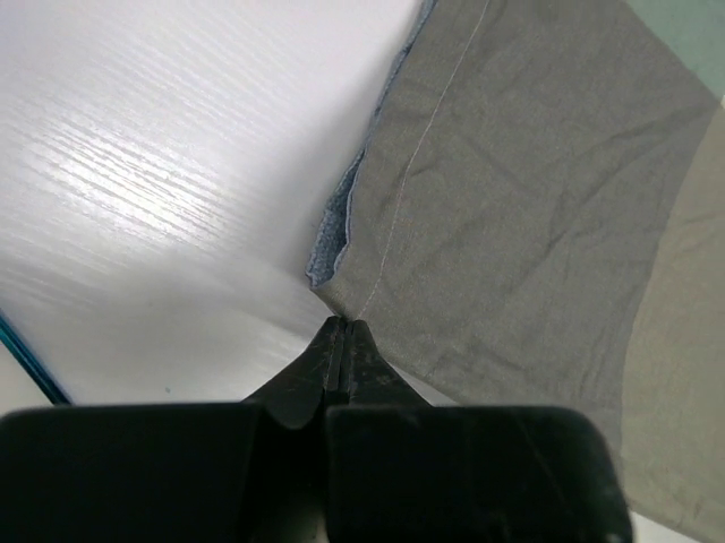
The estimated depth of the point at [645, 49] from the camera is 11.1 in.
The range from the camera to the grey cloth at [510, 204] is 9.2 in.
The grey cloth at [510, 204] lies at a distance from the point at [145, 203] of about 6.9 in.
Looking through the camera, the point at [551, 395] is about 9.8 in away.
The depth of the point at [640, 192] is 11.1 in.
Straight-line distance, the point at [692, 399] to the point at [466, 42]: 11.4 in.
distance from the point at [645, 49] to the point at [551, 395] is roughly 9.0 in
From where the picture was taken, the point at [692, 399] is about 12.3 in away.
